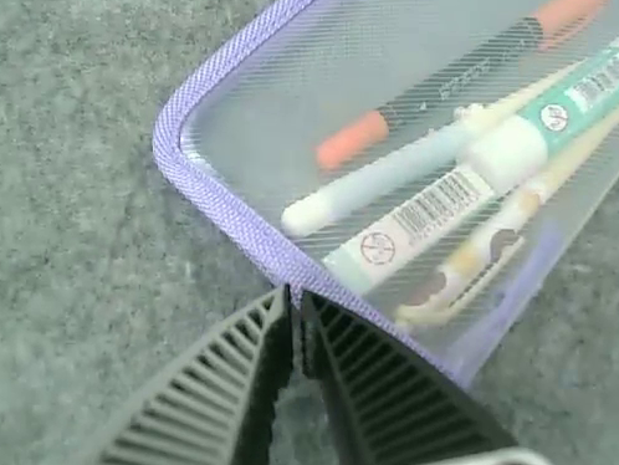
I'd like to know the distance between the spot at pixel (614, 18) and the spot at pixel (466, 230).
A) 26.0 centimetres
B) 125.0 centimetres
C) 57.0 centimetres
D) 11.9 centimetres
D

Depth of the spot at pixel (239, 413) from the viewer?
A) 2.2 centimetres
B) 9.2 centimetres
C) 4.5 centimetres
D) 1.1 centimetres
B

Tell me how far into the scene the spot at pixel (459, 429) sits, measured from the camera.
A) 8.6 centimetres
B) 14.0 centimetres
A

